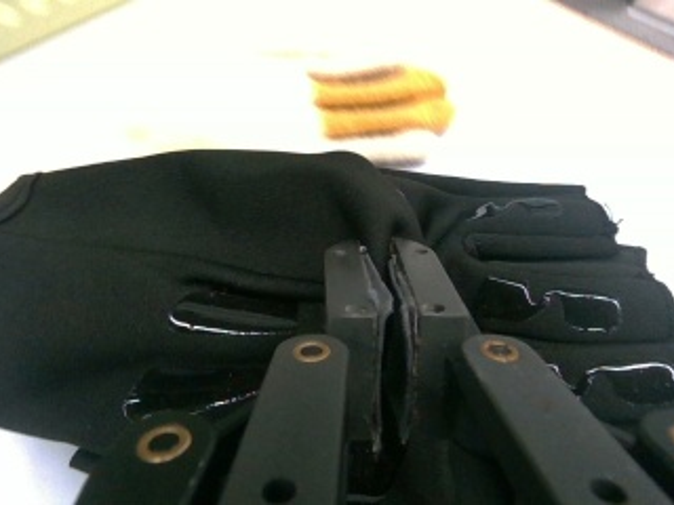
In camera coordinates, the surface at (590, 116) has a depth of 227 mm.
In camera coordinates, the surface at (630, 43) has a depth of 255 mm.
Between the surface at (460, 106) and the surface at (590, 116), the distance is 65 mm.
Looking through the camera, the surface at (485, 146) is about 216 mm away.
The distance between the lens and the surface at (87, 339) is 100 mm.
The image puts the surface at (335, 78) at a depth of 212 mm.
